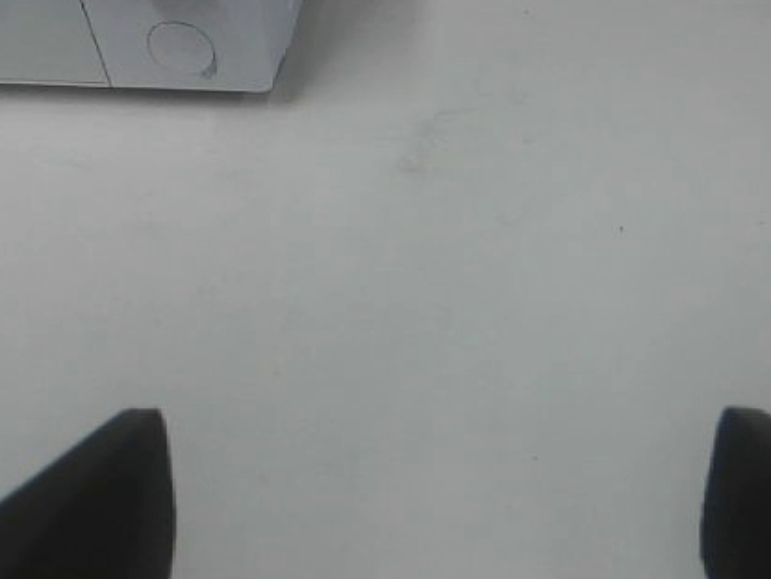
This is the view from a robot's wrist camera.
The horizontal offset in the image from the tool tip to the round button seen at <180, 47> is 5.1 inches left.
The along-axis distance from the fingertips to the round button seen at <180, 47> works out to 16.0 inches.
